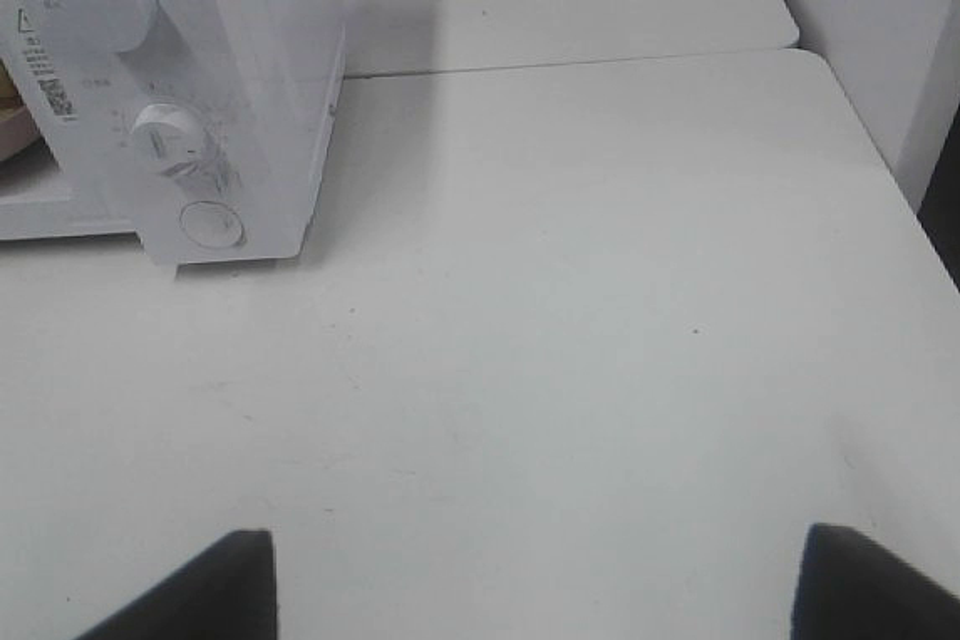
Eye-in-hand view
<question>how far is the round button at pixel (210, 225) from the microwave at pixel (180, 116) in real life
(Unit: centimeters) Number only.</question>
<answer>7.9</answer>
<question>To grasp the round button at pixel (210, 225), what opening width is needed? (Unit: centimeters) Number only.</question>
<answer>3.5</answer>
